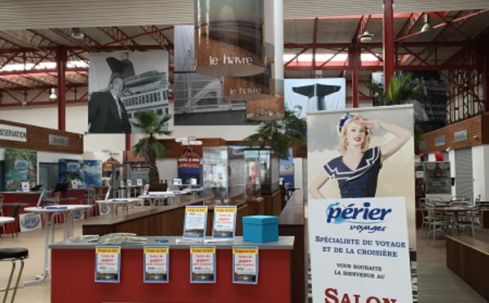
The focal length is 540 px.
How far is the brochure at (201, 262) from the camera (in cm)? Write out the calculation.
Endpoints: (202, 246), (202, 283)
Actual span ≈ 24.9 cm
Span in the image = 283 - 246 = 37 px
Distance = focal length × actual span / span in the image = 540 × 24.9 / 37 = 363.4 cm
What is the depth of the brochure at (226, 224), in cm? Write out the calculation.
Endpoints: (224, 205), (224, 238)
Actual span ≈ 23.5 cm
Span in the image = 238 - 205 = 33 px
Distance = focal length × actual span / span in the image = 540 × 23.5 / 33 = 384.5 cm
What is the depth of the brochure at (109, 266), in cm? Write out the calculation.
Endpoints: (107, 246), (107, 282)
Actual span ≈ 25.3 cm
Span in the image = 282 - 246 = 36 px
Distance = focal length × actual span / span in the image = 540 × 25.3 / 36 = 379.5 cm
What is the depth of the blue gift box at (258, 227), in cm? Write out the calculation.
Endpoints: (242, 229), (278, 229)
Actual span ≈ 24.6 cm
Span in the image = 278 - 242 = 36 px
Distance = focal length × actual span / span in the image = 540 × 24.6 / 36 = 369.0 cm
